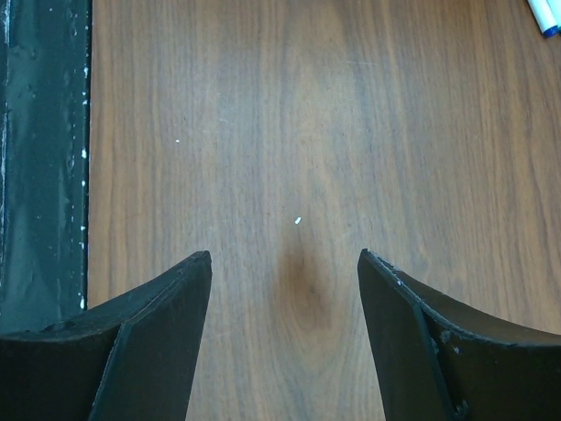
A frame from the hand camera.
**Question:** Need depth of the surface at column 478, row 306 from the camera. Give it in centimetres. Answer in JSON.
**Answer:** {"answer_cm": 25.9}

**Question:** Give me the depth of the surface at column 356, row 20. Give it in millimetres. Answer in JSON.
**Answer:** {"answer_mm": 283}

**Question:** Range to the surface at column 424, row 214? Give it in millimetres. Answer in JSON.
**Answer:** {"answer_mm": 267}

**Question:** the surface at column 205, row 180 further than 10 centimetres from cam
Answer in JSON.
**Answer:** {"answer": true}

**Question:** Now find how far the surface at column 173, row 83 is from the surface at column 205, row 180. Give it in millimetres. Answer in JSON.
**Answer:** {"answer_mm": 82}

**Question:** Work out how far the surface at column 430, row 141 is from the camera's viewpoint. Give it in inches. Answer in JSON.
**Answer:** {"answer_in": 10.7}

